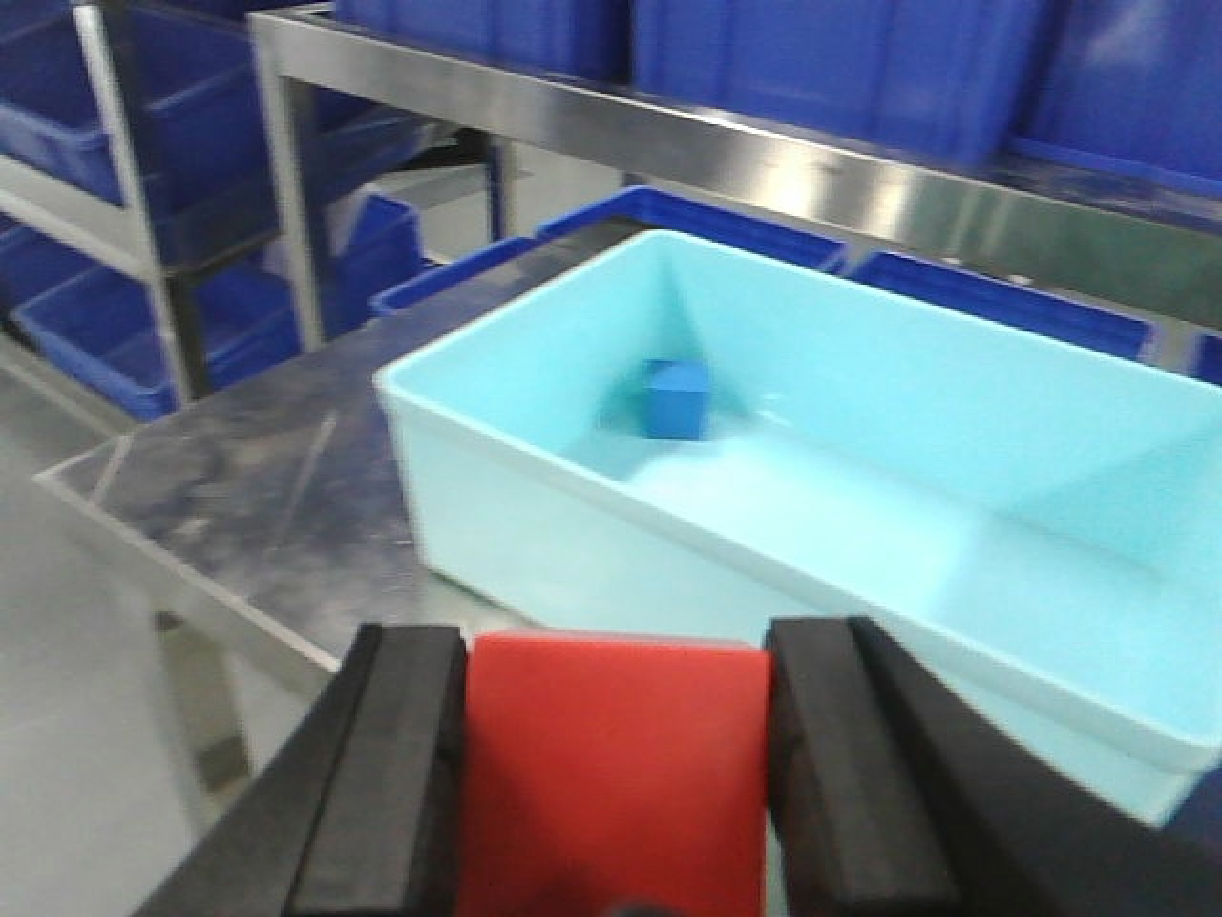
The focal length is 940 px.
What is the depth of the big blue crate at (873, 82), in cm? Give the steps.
True span ≈ 31.7 cm
Edges: (636, 82), (1024, 82)
Span in the image = 1024 − 636 = 388 px
Depth = focal length × true span ÷ span in the image = 940 × 31.7 ÷ 388 = 76.8 cm
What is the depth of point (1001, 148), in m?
0.776
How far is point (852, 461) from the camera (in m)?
0.529
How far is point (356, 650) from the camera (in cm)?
10.6
